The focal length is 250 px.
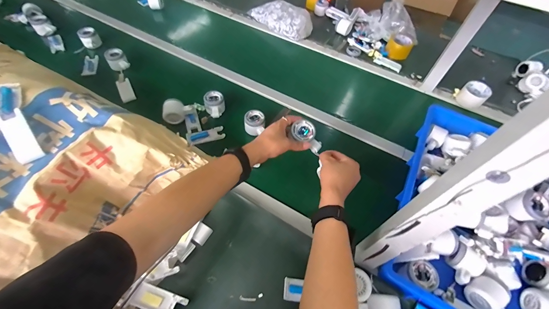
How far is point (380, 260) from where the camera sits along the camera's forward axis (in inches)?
18.18

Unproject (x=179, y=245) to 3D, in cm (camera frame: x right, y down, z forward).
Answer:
(-20.2, 19.3, 52.6)

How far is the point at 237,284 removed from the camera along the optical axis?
504 millimetres

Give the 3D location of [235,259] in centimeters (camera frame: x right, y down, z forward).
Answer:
(-8.5, 22.6, 53.3)

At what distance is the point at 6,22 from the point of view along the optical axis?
1130 mm

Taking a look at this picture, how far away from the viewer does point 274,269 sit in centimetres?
51.5

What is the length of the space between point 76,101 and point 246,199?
0.42m

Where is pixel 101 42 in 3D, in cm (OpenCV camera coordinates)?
(-69.3, -45.1, 99.8)

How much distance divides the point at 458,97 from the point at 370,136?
39.9 cm

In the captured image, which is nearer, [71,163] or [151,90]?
[71,163]

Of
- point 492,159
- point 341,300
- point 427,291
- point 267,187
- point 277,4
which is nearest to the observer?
point 492,159

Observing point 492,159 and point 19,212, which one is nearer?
point 492,159

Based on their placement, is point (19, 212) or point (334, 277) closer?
point (334, 277)

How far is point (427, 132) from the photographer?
0.71 metres

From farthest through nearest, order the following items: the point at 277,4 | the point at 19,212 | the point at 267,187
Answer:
the point at 277,4
the point at 267,187
the point at 19,212

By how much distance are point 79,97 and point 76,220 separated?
261mm

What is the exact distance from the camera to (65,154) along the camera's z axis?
1.463 feet

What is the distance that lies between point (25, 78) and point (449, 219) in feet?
2.84

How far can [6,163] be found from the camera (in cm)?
45.5

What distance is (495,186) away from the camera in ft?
0.76

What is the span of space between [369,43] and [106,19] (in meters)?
1.30

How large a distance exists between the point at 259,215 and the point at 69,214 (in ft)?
1.18

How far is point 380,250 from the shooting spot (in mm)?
433
